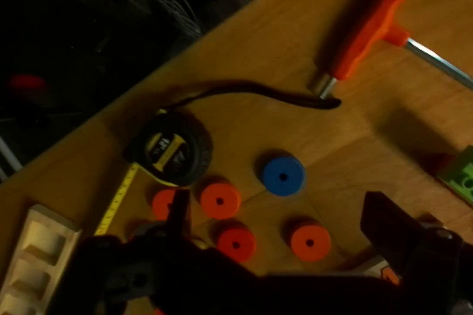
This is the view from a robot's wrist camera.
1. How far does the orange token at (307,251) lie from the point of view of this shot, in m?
Looking through the camera, the orange token at (307,251) is about 0.303 metres away.
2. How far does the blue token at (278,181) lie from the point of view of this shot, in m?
Looking through the camera, the blue token at (278,181) is about 0.289 metres away.
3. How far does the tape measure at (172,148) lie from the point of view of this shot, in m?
Looking through the camera, the tape measure at (172,148) is about 0.270 metres away.
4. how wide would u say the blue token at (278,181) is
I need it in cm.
The span of the blue token at (278,181) from edge to edge is 3.8 centimetres.
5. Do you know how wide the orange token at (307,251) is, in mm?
The real-world width of the orange token at (307,251) is close to 38 millimetres.
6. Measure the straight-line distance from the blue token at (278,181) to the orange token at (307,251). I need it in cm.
The straight-line distance between the blue token at (278,181) and the orange token at (307,251) is 7.5 centimetres.
